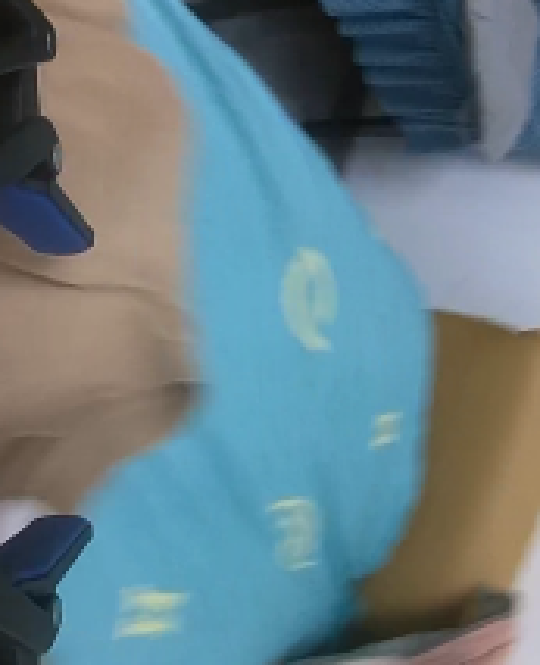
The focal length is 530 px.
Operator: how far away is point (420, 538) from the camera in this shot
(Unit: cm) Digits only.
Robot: 57.9
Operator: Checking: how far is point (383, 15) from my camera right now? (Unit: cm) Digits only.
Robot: 58.3
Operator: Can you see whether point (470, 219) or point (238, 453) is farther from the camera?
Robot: point (470, 219)
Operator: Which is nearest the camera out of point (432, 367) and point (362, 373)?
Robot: point (362, 373)
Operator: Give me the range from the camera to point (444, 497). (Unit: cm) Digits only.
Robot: 58.6
